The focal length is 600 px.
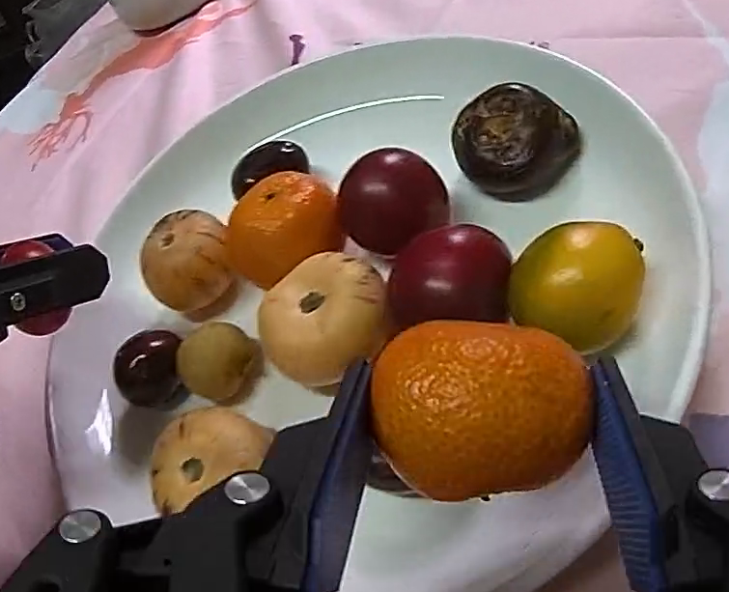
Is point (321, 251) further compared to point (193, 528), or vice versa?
point (321, 251)

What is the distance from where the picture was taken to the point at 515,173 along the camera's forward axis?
207 mm

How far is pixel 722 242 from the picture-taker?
7.13 inches

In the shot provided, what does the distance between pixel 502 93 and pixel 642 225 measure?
0.076 m

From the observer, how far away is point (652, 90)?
0.233 m

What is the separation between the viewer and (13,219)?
38.1 centimetres

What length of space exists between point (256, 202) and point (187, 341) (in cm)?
5.7

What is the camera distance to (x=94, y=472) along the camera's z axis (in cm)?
20.2

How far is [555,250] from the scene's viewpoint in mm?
159

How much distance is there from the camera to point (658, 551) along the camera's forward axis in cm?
6.6

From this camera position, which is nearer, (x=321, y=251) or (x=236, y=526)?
(x=236, y=526)

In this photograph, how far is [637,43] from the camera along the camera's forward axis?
25.5 centimetres

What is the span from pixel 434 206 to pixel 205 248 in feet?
0.302

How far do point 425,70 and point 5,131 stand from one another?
443 mm

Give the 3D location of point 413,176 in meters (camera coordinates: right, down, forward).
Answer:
(0.017, -0.041, 0.200)

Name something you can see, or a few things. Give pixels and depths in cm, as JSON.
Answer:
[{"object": "orange", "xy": [481, 410], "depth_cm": 10.4}]

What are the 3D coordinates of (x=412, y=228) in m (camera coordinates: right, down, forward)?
(0.016, -0.023, 0.200)

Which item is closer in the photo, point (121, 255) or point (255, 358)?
point (255, 358)
